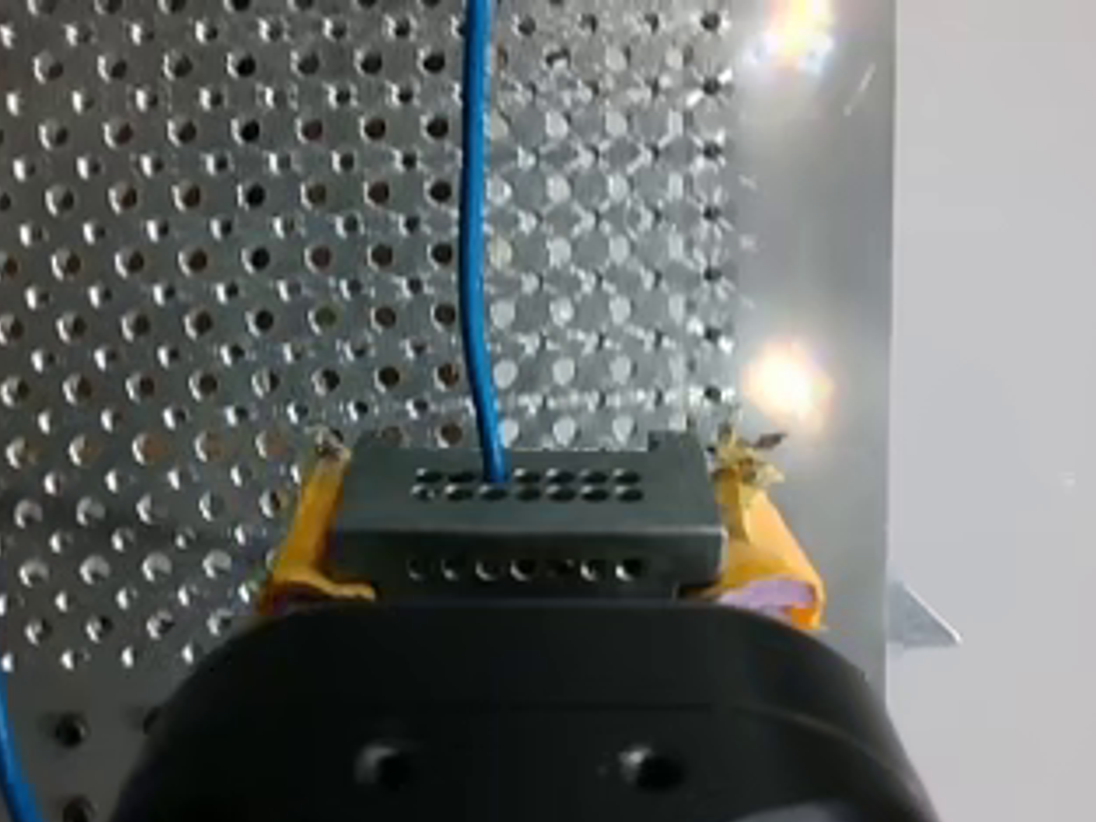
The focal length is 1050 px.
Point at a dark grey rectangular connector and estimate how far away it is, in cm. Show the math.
Location: (600, 522)
Edge pixels: (337, 515), (716, 515)
Span in the image = 716 - 337 = 379 px
Actual span ≈ 4.3 cm
Depth = focal length × actual span / span in the image = 1050 × 4.3 / 379 = 11.9 cm
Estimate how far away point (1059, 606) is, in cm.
39.3
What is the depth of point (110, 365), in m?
0.347
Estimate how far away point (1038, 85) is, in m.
0.362
